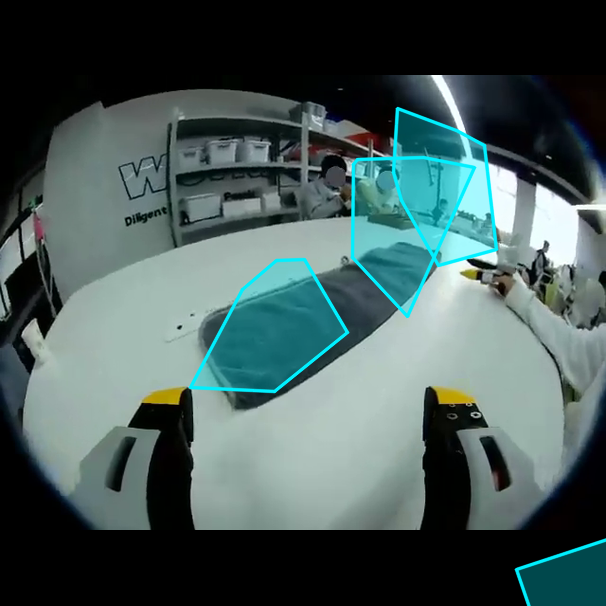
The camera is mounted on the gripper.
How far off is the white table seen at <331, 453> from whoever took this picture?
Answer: About 129 millimetres
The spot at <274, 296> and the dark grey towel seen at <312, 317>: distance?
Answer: About 81 millimetres
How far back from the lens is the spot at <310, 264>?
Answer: About 488 millimetres
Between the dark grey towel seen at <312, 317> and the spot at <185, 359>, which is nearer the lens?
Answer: The spot at <185, 359>
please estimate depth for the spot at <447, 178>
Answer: About 3854 millimetres
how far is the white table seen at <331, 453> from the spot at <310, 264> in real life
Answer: About 421 millimetres
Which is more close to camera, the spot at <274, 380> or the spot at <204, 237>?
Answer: The spot at <274, 380>
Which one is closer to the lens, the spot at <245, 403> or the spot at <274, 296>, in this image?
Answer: The spot at <245, 403>
